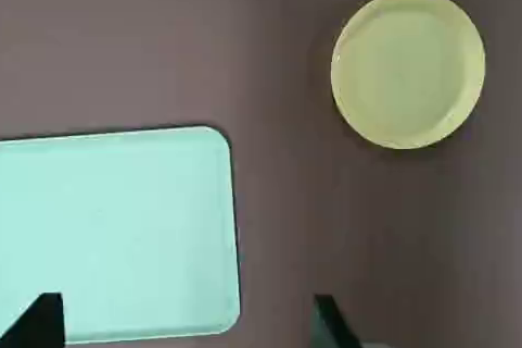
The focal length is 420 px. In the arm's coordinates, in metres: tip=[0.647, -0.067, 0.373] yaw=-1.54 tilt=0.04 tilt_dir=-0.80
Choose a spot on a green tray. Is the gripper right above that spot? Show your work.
Green tray: pixel (115, 220)
Spot straight below the gripper: (201, 175)
Gap right in the picture: about -0.109 m
Gap up in the picture: about -0.058 m
Picture right, in the arm's axes = (cos(yaw), sin(yaw)) = (cos(-1.54), sin(-1.54)) = (0.031, -1.000)
Picture up, in the arm's axes = (-sin(yaw), cos(yaw)) = (1.000, 0.031)
Move = gap right * picture right + gap up * picture up = -0.109 * (0.031, -1.000) + (-0.058) * (1.000, 0.031) = (-0.061, 0.107) m
New position = tip + move = (0.647, -0.067) + (-0.061, 0.107) = (0.586, 0.040) m
Distance to move = sqrt((-0.061)^2 + 0.107^2) = 0.123 m
Lined up (within 0.02 m)? 0.123 >= 0.02, so no
